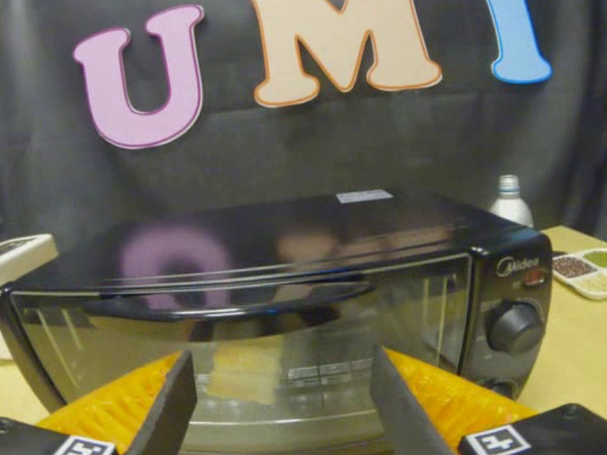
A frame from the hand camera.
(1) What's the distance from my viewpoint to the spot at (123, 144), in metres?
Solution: Approximately 0.655 metres.
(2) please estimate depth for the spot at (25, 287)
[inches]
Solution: It's about 6.8 inches away.
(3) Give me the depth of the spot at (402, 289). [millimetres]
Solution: 183 millimetres from the camera.
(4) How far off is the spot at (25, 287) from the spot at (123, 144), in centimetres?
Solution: 56.7 centimetres
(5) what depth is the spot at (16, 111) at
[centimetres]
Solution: Its depth is about 62.2 centimetres.
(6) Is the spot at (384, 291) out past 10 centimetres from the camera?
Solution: Yep.
